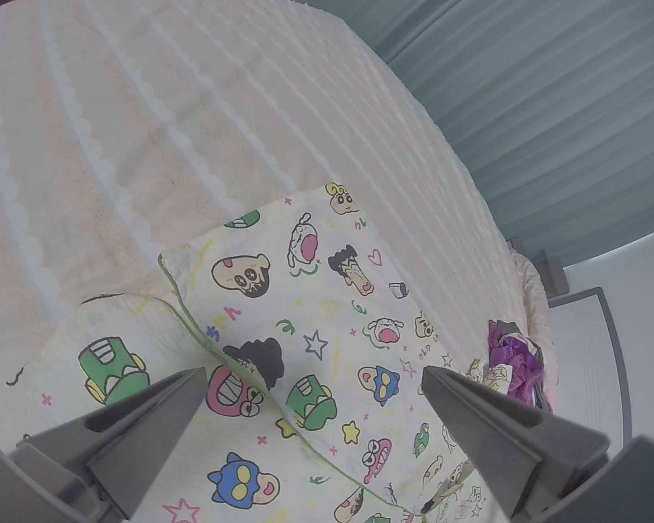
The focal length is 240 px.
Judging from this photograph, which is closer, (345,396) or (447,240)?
(345,396)

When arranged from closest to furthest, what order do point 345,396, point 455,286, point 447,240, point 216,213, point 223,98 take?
point 216,213 < point 345,396 < point 223,98 < point 455,286 < point 447,240

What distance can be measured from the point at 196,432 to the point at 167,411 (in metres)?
0.098

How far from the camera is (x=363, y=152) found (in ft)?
1.277

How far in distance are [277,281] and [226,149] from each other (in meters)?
0.145

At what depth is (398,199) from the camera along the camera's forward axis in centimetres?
41.0

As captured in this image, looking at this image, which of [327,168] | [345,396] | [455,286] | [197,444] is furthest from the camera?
[455,286]

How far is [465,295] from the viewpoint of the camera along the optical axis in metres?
0.474

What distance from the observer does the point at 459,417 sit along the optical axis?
0.218 ft

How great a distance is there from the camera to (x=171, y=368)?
13.0 centimetres

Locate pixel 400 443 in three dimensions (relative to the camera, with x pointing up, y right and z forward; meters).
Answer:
(-0.213, 0.089, 0.232)

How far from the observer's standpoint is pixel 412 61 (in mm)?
1019

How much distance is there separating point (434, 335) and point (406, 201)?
24.0 cm

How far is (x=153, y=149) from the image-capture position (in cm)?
16.7

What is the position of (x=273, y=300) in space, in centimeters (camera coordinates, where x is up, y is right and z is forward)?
(-3.3, -4.6, 20.0)

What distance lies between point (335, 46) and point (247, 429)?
87.8 cm

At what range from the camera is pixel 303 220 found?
0.806 ft

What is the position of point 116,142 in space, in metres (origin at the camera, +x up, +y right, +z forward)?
(0.102, -0.179, 0.145)

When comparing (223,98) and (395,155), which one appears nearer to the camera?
(223,98)

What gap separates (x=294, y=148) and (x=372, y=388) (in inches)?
11.62

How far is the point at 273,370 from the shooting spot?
0.584ft

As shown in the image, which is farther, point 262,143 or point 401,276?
point 401,276

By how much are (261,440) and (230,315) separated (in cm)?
10.0
